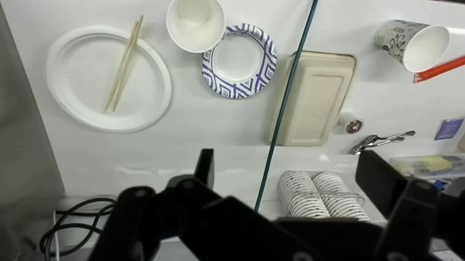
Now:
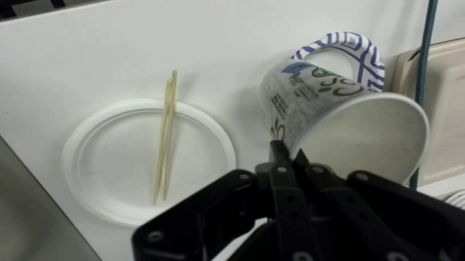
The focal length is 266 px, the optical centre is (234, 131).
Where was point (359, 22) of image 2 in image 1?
[269, 24]
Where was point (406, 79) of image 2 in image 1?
[287, 68]
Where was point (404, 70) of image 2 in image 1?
[287, 62]
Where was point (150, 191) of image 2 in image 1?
[103, 100]
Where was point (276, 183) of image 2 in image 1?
on the gripper
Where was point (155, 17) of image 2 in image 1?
out of view
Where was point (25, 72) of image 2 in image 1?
out of view
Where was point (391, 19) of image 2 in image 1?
[289, 30]
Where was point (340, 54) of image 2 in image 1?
[254, 42]
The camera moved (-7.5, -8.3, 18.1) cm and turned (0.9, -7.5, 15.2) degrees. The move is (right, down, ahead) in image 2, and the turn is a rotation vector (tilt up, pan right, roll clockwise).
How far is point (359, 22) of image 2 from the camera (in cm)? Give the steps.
Same point in image 1: (269, 24)
Lens distortion: small
With the camera's turn undone = (269, 24) rotated by (-0.9, 7.5, -15.2) degrees = (275, 17)
Disparity in x = 275 − 359 = -84 px
Pixels from centre = 275 − 234 = 41 px
Depth = (focal length × move right − pixels from centre × move ahead) / disparity = (266 × (-7.5) − 41 × 18.1) / (-84) = (-1995 − 742.1) / (-84) = -2737.1 / (-84) = 32.6 cm
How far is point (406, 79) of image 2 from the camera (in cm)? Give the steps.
Same point in image 1: (287, 68)
Lens distortion: small
With the camera's turn undone = (287, 68) rotated by (-0.9, 7.5, -15.2) degrees = (305, 54)
Disparity in x = 305 − 406 = -101 px
Pixels from centre = 305 − 234 = 71 px
Depth = (focal length × move right − pixels from centre × move ahead) / disparity = (266 × (-7.5) − 71 × 18.1) / (-101) = (-1995 − 1285.1) / (-101) = -3280.1 / (-101) = 32.5 cm
